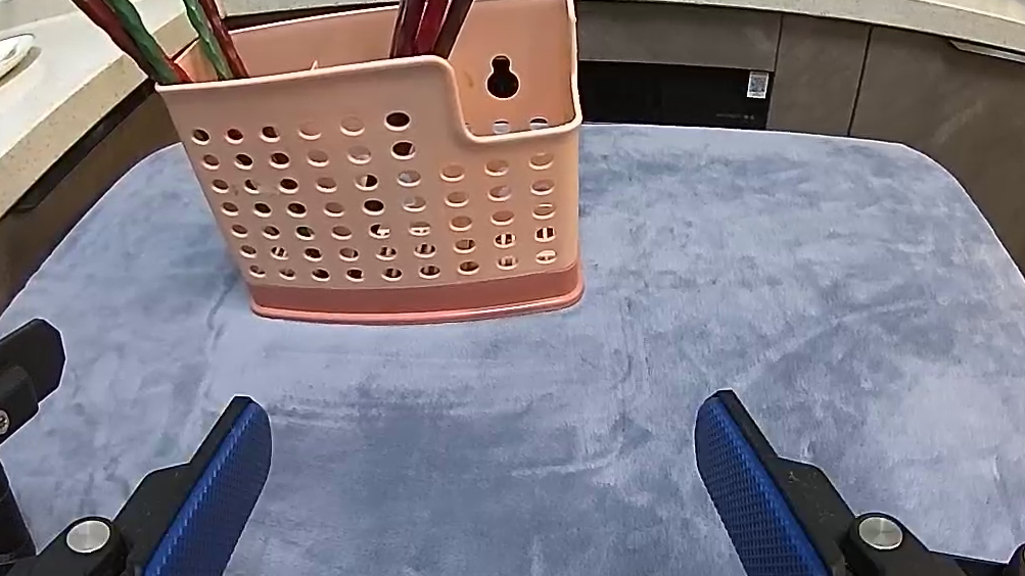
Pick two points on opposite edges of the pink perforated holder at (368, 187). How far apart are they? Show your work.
Real span ≈ 15.8 cm
Edge pixels: (363, 10), (392, 322)
Span in the image = √((392 − 363)² + (322 − 10)²) = 313 px
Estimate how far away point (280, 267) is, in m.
0.31
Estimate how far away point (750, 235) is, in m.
0.35
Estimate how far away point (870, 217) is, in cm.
35.5
